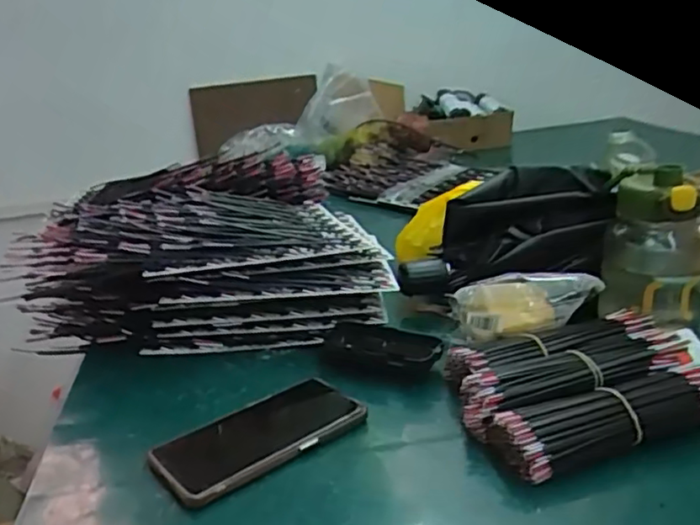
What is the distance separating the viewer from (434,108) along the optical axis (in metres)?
1.368

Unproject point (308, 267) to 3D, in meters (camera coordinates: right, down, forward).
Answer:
(-0.043, 0.005, 0.632)

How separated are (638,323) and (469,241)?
7.23 inches

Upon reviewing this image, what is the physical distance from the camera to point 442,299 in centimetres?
65.2

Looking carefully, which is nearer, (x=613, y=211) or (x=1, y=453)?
(x=613, y=211)

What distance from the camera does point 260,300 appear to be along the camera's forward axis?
24.44 inches

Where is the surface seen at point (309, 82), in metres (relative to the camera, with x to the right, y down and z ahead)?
(-0.088, -0.384, 1.323)

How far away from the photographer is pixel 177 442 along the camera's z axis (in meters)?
0.465

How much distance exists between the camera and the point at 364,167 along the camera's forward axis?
47.54 inches

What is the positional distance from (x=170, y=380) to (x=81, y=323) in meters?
0.142

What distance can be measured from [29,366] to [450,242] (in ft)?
4.112

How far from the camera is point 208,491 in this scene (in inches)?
16.45

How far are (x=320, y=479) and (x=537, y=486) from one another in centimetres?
14.8

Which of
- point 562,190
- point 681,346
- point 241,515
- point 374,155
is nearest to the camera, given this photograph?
point 241,515

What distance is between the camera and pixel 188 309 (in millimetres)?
616

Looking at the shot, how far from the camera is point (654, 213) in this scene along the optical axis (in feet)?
1.804

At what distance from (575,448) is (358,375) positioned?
204 mm

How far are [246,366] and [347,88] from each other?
760 mm

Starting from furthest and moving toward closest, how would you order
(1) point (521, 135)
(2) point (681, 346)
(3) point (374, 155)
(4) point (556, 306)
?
(1) point (521, 135) → (3) point (374, 155) → (4) point (556, 306) → (2) point (681, 346)

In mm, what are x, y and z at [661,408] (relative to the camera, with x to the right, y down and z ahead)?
(221, 104, 455)

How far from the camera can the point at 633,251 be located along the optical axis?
0.590 meters

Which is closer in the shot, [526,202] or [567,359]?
[567,359]

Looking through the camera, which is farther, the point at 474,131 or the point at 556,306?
the point at 474,131
